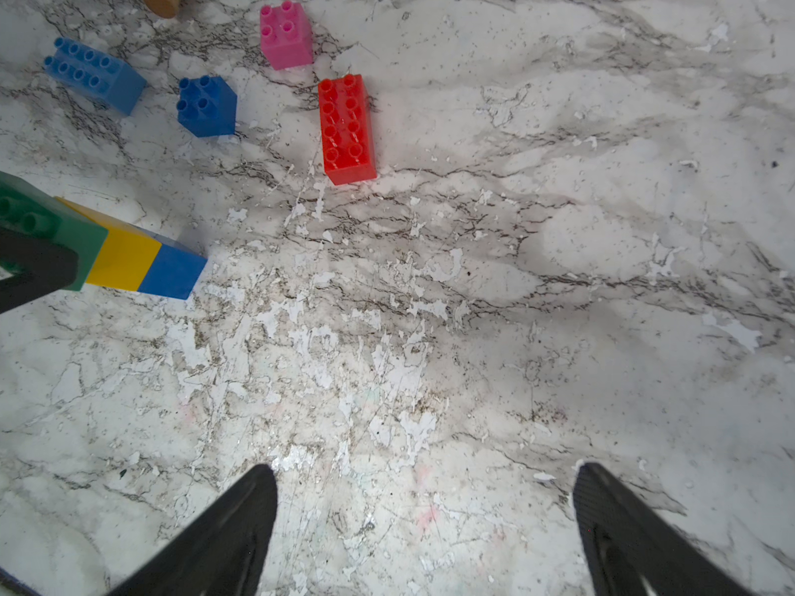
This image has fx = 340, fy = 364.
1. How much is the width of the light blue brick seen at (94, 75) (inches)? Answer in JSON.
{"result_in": 1.3}
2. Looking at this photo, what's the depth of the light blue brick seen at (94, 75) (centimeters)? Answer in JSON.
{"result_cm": 25.1}
